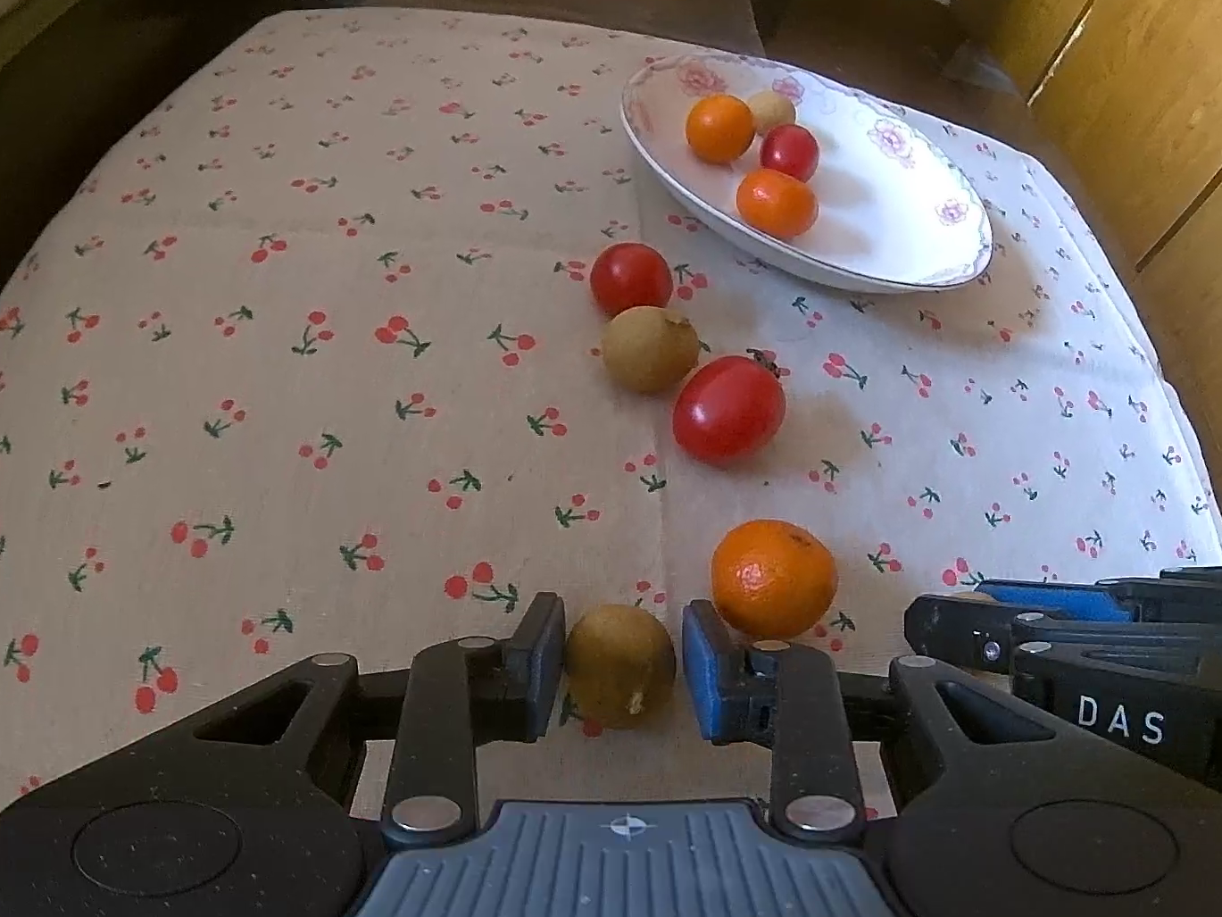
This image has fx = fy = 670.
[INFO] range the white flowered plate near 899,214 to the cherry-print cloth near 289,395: 28.8 centimetres
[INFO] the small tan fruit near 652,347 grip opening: 2.8 centimetres
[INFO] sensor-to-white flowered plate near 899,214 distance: 30.4 centimetres
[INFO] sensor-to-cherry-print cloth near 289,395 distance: 18.5 centimetres
